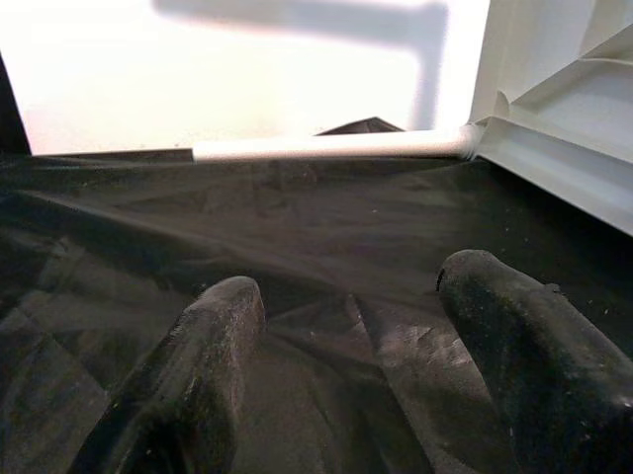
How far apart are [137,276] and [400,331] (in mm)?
179

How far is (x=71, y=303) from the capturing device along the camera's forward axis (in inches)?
9.60

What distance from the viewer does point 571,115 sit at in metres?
0.349

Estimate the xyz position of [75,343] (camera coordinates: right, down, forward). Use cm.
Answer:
(-13.3, 5.8, 21.6)

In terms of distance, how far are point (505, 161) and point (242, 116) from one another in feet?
1.018

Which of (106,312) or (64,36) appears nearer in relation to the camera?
(106,312)

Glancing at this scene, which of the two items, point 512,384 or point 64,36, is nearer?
point 512,384

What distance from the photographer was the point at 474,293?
85mm

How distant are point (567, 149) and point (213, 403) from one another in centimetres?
38.6

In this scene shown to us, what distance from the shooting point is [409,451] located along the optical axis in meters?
0.176

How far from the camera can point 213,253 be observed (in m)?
0.315

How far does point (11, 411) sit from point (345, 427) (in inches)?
5.88

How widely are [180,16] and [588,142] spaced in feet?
1.411

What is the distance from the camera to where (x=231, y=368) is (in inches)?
3.00

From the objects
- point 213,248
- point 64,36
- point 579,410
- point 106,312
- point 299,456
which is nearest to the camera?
point 579,410

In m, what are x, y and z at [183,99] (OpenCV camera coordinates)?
(-0.163, -0.163, 0.473)

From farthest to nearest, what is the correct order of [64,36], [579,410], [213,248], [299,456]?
[64,36], [213,248], [299,456], [579,410]

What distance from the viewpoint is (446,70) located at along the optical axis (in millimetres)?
542

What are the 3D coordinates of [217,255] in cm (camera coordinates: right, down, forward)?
(-8.1, 1.5, 31.3)

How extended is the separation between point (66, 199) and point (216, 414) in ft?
1.261

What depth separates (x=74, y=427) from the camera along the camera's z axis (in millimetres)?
173

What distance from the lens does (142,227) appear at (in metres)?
0.341

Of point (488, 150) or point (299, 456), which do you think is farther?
point (488, 150)
